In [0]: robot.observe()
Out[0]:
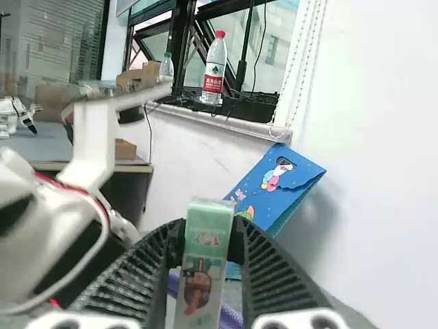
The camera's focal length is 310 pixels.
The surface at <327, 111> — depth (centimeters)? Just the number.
60.4
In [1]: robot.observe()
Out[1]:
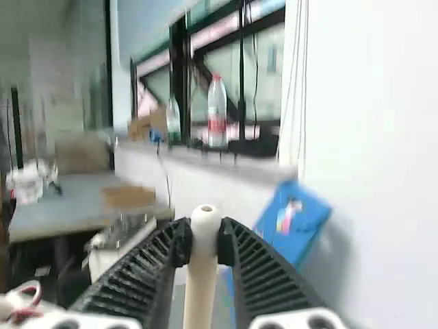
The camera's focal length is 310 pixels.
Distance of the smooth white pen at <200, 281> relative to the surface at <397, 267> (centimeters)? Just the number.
51.3
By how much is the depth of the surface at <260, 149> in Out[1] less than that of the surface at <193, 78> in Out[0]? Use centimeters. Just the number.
84.4
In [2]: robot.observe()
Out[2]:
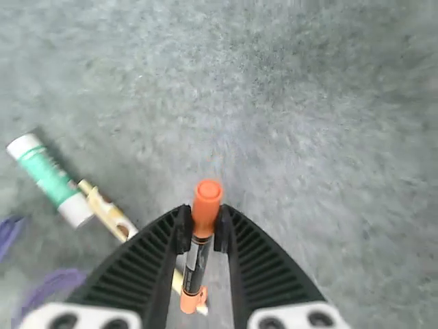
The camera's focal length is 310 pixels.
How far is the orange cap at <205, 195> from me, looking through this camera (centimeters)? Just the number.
12.1
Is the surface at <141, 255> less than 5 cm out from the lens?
no
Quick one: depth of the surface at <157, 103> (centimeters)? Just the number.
23.8
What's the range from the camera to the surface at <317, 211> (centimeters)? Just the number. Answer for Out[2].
22.7
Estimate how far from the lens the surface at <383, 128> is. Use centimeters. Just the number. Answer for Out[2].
21.6
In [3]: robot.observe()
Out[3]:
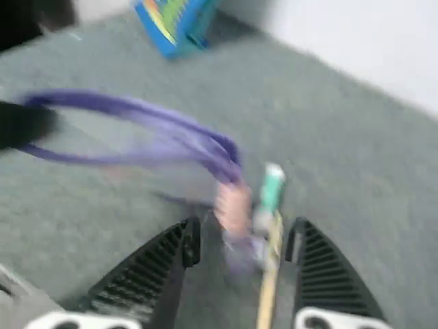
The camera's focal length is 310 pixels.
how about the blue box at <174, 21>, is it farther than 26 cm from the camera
yes
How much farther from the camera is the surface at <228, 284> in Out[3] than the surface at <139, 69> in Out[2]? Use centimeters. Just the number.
5.3
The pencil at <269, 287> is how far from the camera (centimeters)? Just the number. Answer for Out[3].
28.7
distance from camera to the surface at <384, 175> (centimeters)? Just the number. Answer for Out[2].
21.9
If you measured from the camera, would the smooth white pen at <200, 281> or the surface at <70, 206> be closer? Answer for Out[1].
smooth white pen at <200, 281>
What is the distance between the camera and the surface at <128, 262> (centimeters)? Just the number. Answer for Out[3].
9.4
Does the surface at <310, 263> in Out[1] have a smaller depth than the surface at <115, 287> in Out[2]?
no
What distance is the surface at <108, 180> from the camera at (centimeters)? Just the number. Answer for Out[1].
204.8
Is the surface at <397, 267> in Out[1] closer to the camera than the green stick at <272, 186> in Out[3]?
no
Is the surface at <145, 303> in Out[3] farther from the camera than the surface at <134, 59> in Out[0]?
no
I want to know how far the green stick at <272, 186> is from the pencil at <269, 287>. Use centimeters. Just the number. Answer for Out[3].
10.7
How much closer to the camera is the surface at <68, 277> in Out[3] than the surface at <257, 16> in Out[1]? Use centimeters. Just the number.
85.7
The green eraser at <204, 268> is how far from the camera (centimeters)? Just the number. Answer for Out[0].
12.1
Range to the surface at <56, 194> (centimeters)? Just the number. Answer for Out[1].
161.4
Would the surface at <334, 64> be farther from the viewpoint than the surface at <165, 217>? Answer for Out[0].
no
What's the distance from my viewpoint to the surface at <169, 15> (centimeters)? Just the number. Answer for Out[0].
185.3
